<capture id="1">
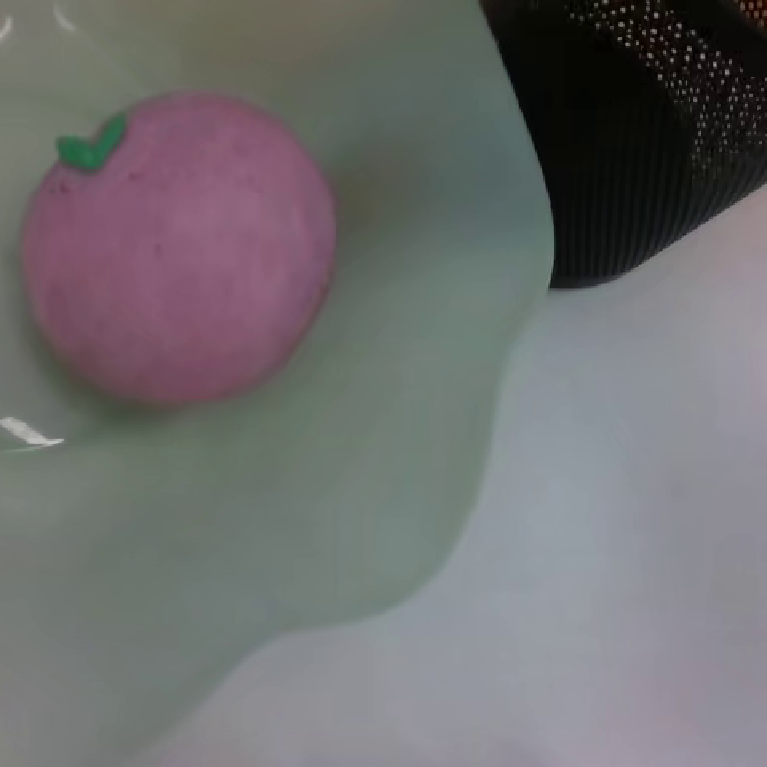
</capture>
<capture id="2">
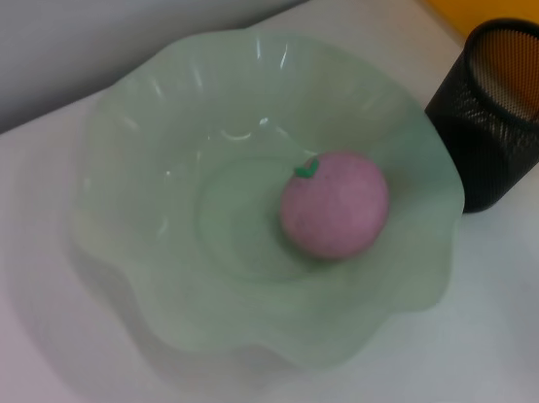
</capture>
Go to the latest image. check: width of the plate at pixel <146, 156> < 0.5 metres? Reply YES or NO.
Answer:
YES.
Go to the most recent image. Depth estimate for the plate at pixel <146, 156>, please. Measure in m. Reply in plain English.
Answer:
The z-distance from the camera to the plate at pixel <146, 156> is 0.358 metres.
